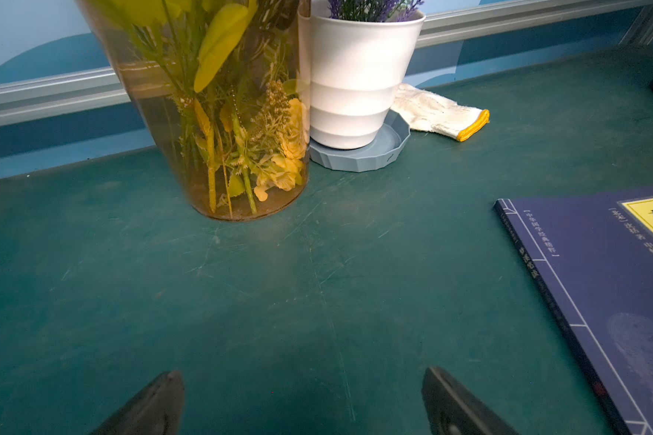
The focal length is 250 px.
(1) Please say whether the blue cover located at x=589, y=246 lies to the right of the robot's hand. True or false?
Solution: True.
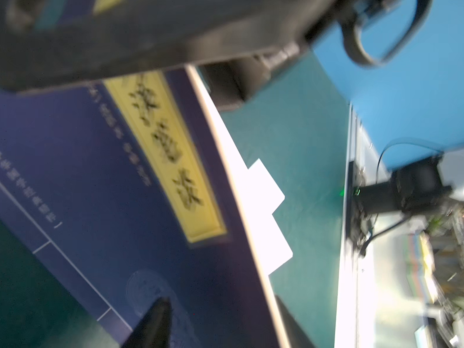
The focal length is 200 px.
(2) Please say whether the blue cover located at x=35, y=151 lies to the right of the robot's hand. True or false?
Solution: False.
